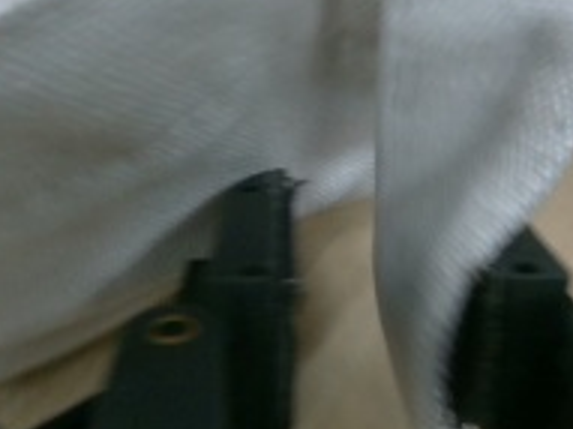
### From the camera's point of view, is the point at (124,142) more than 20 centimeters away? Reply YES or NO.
NO

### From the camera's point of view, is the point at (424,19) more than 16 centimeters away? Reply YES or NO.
NO

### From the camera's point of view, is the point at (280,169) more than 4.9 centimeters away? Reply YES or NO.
YES

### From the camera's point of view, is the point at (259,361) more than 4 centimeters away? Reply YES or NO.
YES

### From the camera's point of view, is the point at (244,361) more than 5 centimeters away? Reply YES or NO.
YES

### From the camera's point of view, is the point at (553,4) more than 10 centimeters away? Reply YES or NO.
NO

